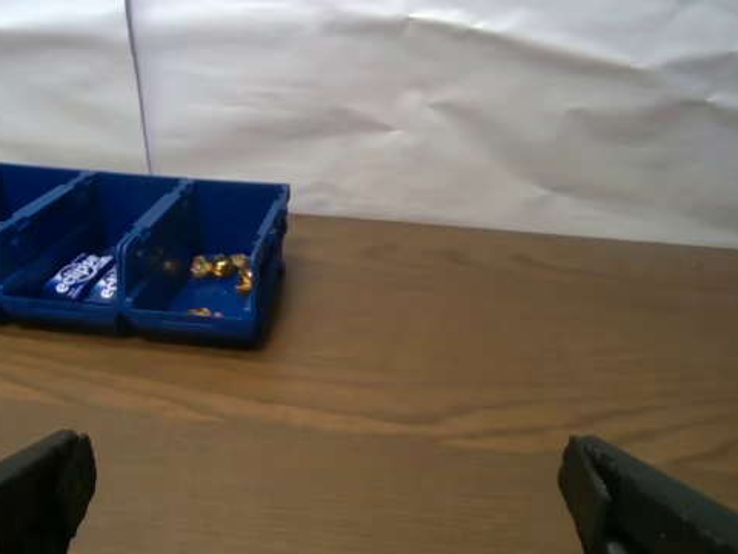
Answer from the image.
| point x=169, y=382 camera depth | 34 centimetres |
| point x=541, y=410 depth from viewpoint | 36 centimetres |
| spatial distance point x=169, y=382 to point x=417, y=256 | 30 centimetres |
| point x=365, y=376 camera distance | 37 centimetres |
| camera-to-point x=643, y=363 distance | 42 centimetres |
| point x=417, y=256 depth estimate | 55 centimetres |
